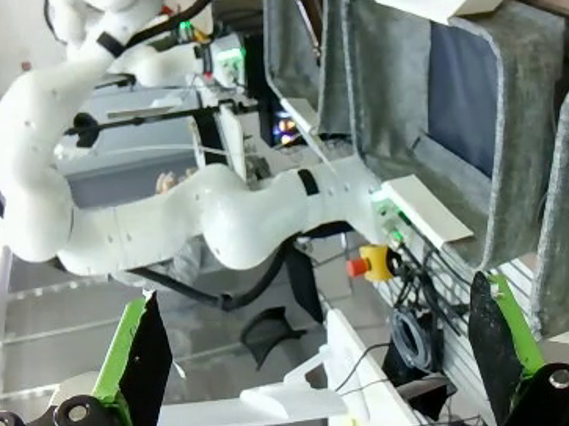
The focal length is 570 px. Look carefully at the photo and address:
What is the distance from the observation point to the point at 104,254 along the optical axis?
85.5cm

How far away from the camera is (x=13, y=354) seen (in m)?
3.710

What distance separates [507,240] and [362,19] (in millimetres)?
308

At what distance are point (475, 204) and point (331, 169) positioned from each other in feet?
1.403

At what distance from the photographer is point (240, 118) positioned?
240.9 cm

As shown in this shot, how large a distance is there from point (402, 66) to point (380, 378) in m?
0.681

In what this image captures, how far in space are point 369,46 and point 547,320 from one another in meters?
0.373

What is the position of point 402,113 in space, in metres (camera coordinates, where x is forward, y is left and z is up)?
(0.681, -0.144, 0.121)

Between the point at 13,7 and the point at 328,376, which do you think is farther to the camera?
the point at 13,7

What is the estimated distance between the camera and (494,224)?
0.442 m

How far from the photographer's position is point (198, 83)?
7.381ft

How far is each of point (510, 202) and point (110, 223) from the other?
0.621m

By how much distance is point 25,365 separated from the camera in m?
3.636

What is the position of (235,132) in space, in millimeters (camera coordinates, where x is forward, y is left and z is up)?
(2203, 190, 313)

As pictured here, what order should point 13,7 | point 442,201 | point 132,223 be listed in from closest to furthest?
point 442,201
point 132,223
point 13,7

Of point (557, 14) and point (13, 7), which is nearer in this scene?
point (557, 14)

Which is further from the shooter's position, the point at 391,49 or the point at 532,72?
the point at 391,49

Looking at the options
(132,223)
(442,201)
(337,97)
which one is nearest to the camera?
(442,201)

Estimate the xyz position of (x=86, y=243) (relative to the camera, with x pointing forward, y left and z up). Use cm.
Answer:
(83.9, 30.2, -5.0)

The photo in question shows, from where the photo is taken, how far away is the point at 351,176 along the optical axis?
0.991 metres

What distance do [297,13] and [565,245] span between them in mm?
669

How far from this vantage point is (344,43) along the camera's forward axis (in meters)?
0.635

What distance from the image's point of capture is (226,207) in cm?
91.4
